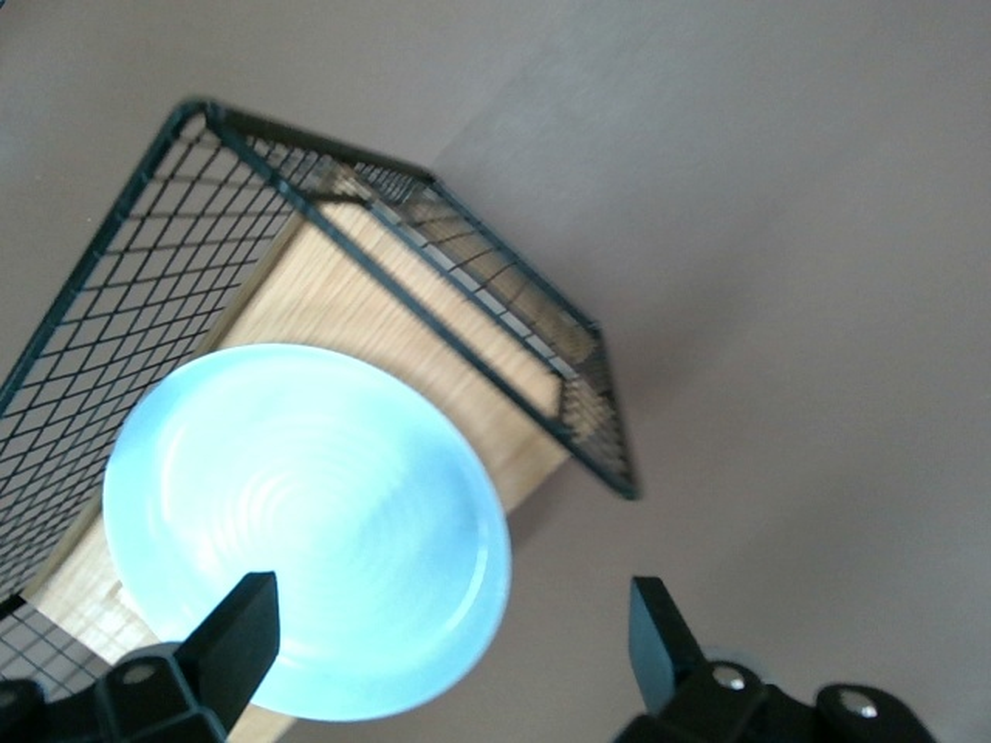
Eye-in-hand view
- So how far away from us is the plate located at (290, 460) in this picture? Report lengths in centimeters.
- 25.8 centimetres
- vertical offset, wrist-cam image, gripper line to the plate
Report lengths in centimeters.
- up by 1.1 centimetres
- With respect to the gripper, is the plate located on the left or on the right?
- left
